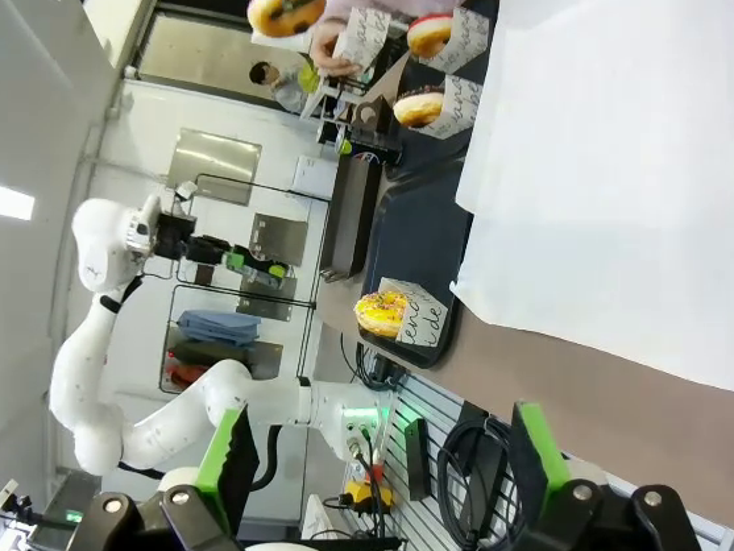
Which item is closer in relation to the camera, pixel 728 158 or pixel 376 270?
pixel 728 158

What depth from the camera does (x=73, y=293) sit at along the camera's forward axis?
3574 mm

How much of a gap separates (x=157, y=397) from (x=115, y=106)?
273.1 centimetres

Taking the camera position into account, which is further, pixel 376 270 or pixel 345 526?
pixel 345 526

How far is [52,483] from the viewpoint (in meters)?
3.333

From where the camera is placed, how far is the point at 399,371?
103.6 cm

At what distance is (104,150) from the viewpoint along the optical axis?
3718 millimetres

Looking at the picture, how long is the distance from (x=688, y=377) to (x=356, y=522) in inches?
39.43

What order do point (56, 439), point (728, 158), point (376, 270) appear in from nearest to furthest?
point (728, 158), point (376, 270), point (56, 439)

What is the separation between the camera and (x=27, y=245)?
107.27 inches

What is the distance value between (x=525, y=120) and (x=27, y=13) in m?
2.980

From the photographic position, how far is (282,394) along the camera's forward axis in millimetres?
1031

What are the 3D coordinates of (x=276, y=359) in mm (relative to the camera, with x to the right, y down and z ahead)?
(-884, 813, 4538)

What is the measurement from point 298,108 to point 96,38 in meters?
1.773

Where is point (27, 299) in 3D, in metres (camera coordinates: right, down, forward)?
(-2.461, 0.171, 2.840)

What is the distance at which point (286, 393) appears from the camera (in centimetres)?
103.6

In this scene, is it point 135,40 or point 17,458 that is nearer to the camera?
point 17,458

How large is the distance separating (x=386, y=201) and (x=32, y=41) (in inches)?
109.14

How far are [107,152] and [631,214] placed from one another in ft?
14.350

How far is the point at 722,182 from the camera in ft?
0.750

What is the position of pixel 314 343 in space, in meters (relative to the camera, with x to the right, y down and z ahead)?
(-0.512, 0.659, 4.591)

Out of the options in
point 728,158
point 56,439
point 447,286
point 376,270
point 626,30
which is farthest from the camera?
point 56,439

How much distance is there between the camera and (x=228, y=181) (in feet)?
13.395
